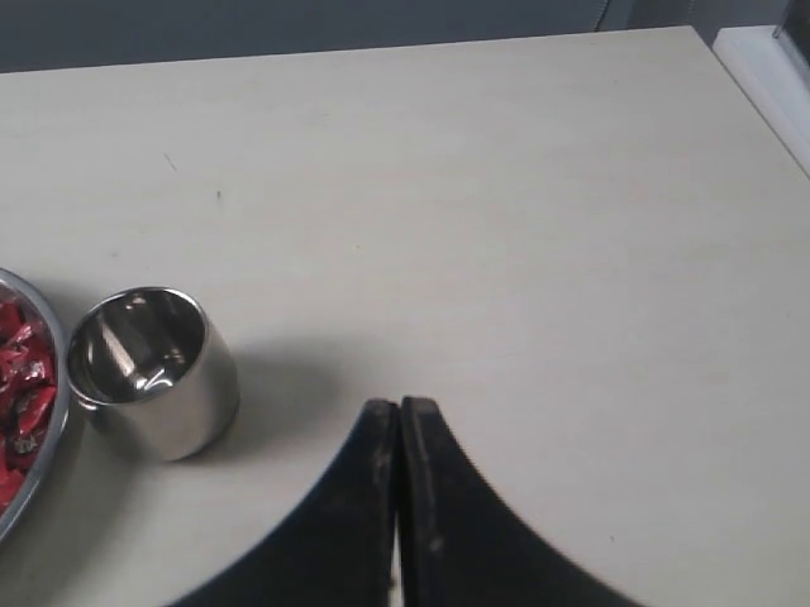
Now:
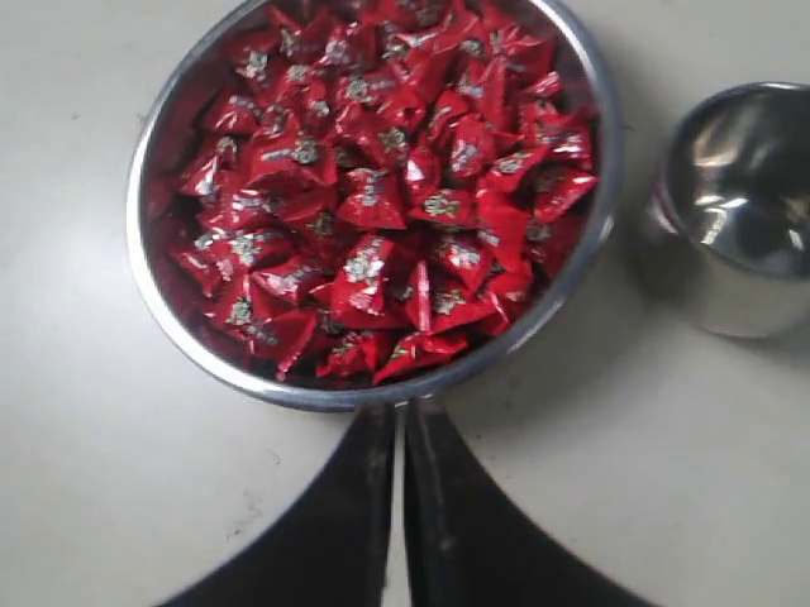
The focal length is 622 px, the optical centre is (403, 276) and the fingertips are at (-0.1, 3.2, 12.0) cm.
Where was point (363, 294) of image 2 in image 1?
out of view
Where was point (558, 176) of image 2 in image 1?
[32, 396]
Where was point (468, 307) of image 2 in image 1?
out of view
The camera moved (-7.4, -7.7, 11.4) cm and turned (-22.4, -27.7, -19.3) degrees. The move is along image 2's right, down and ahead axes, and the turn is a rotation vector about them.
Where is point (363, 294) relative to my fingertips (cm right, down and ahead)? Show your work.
In image 1: out of view, so can't triangulate
Estimated depth ≈ 26.5 cm
Right of the camera = (x - centre x) · depth / focal length = (363 - 403) · 26.5 / 622 = -1.7 cm
Down from the camera = (y - centre y) · depth / focal length = (294 - 276) · 26.5 / 622 = 0.8 cm
From the fingertips = (right, down, depth) - fingertips = (-1.7, 0.8, 26.5) - (-0.1, 3.2, 12.0) = (-1.6, -2.4, 14.5) cm
Between the fingers? no
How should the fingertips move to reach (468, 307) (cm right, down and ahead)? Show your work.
In image 1: out of view, so can't triangulate
Estimated depth ≈ 26.0 cm
Right of the camera = (x - centre x) · depth / focal length = (468 - 403) · 26.0 / 622 = 2.7 cm
Down from the camera = (y - centre y) · depth / focal length = (307 - 276) · 26.0 / 622 = 1.3 cm
From the fingertips = (right, down, depth) - fingertips = (2.7, 1.3, 26.0) - (-0.1, 3.2, 12.0) = (2.8, -1.9, 14.0) cm
Between the fingers? no
